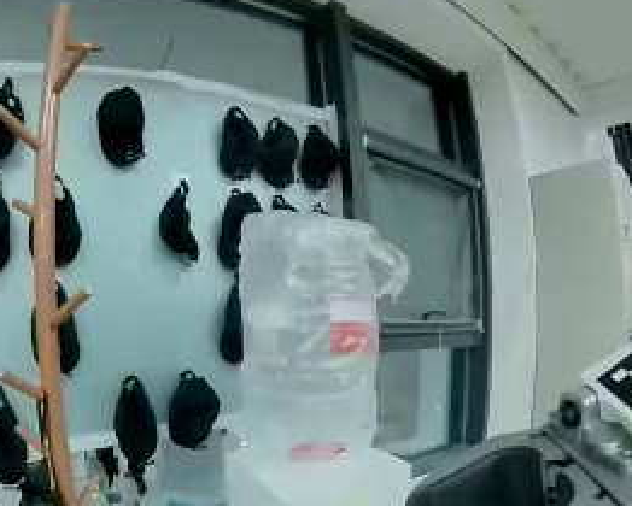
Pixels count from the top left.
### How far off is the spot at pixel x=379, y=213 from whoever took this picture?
roughly 1646 mm

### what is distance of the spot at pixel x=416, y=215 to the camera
roughly 1793 mm

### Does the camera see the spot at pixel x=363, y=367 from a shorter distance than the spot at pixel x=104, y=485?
yep

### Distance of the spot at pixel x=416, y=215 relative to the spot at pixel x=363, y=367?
roughly 1273 mm

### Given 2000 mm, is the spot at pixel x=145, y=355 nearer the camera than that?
yep

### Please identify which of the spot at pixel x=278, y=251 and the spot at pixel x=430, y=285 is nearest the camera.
the spot at pixel x=278, y=251

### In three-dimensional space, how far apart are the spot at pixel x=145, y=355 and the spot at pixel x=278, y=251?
roughly 654 mm

